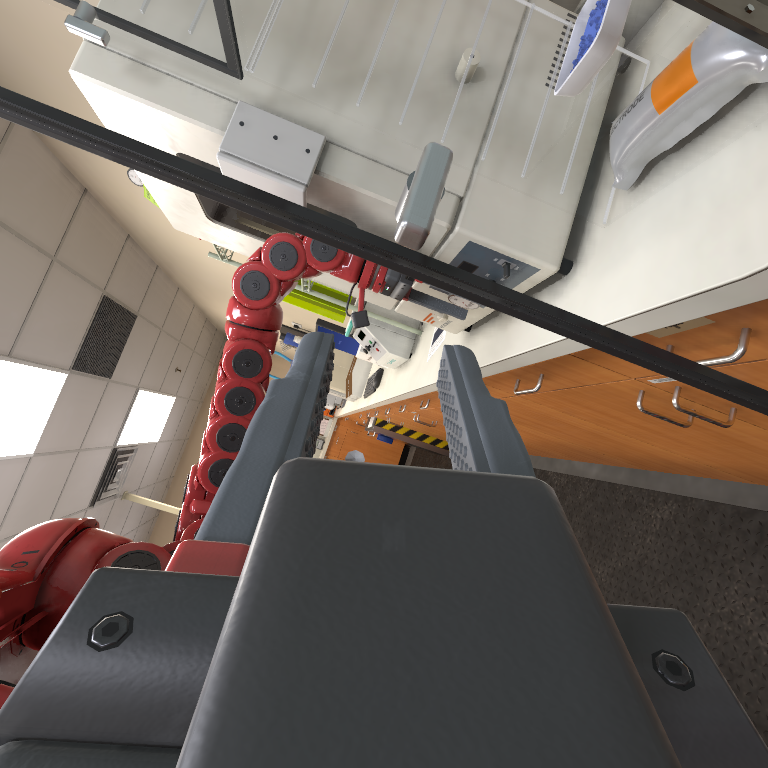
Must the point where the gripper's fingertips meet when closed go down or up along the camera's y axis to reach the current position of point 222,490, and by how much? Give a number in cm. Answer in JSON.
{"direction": "down", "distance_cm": 3.0}

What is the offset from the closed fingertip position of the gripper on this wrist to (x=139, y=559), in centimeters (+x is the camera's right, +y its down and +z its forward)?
(-30.8, 23.0, 40.6)

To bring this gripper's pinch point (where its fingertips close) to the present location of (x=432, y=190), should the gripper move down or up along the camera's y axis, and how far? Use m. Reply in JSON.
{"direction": "up", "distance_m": 0.063}

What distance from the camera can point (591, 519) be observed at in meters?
2.066

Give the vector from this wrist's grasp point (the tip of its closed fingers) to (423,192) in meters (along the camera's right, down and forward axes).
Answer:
(0.013, -0.061, 0.000)

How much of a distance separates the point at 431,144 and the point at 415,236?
39 mm

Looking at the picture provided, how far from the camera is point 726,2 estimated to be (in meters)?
0.294

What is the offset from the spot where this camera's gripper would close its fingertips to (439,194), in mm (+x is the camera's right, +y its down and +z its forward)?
(20, -62, 2)

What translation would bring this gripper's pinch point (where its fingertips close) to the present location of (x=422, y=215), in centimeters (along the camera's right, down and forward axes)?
(1.3, -5.2, -0.3)

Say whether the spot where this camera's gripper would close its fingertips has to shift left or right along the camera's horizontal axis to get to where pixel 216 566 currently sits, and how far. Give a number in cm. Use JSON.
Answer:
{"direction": "left", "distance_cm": 2.7}

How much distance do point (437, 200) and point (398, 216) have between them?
0.031 m

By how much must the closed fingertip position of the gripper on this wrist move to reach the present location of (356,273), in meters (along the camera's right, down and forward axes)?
(-0.041, -0.151, 0.493)

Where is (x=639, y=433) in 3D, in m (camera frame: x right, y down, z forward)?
(0.640, 0.124, 1.145)

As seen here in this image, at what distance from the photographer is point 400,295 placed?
70.7 cm

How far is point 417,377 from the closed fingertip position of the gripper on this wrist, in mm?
1298

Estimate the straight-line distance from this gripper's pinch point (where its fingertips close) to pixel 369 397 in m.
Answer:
2.465

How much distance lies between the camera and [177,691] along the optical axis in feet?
0.159

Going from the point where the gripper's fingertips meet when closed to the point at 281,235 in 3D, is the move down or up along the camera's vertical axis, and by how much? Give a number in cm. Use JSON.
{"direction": "up", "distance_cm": 19.7}

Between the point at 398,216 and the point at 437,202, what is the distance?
0.032 meters

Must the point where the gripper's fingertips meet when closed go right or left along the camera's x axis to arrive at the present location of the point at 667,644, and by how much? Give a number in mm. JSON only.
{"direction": "right", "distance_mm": 35}
